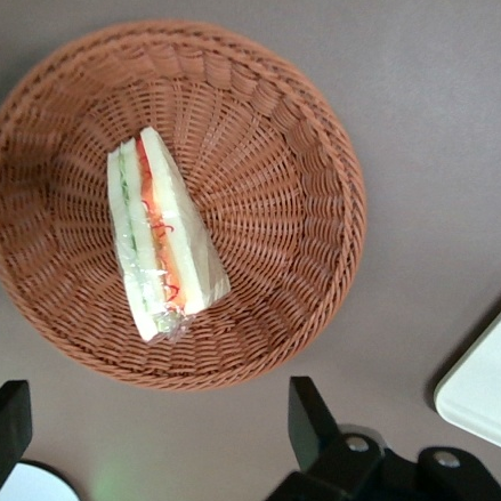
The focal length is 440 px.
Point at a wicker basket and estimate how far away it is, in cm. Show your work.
Location: (305, 163)
Endpoints: (172, 22), (172, 389)
Span in the image = 389 - 22 = 367 px
Actual span ~ 28.9 cm
Distance = focal length * actual span / span in the image = 440 * 28.9 / 367 = 34.6 cm
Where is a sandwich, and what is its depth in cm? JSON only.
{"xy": [160, 237], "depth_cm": 29.3}
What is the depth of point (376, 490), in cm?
9.7
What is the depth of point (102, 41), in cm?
28.7
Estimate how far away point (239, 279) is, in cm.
38.7
